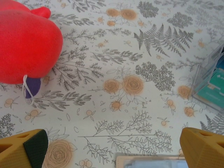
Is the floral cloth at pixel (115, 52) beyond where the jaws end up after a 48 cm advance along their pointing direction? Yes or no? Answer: No.
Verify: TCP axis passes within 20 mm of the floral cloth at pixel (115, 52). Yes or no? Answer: Yes.
